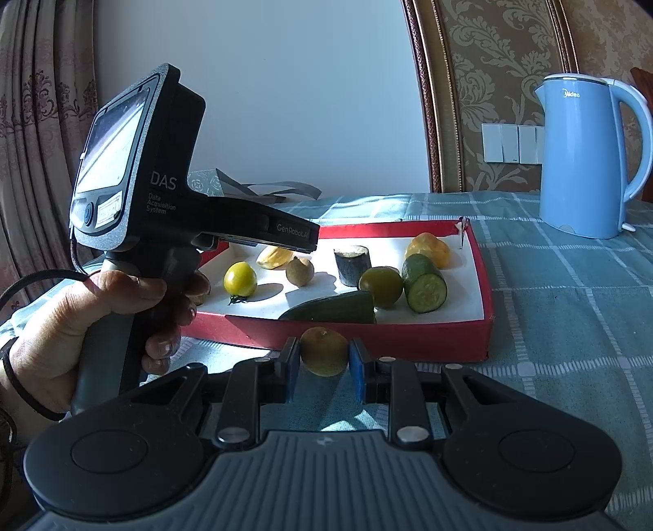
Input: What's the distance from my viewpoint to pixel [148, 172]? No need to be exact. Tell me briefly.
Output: 0.11 meters, roughly.
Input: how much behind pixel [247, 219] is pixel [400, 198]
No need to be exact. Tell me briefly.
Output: 0.42 meters farther.
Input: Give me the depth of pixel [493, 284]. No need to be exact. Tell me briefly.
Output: Its depth is about 0.26 meters.
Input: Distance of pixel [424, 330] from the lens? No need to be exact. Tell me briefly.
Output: 0.18 meters or so.
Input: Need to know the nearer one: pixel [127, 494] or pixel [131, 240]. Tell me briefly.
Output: Pixel [127, 494], I think.
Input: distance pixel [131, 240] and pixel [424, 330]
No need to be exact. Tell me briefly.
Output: Best guess: 0.16 meters.
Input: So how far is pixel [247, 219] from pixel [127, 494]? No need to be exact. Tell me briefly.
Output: It's about 0.14 meters.
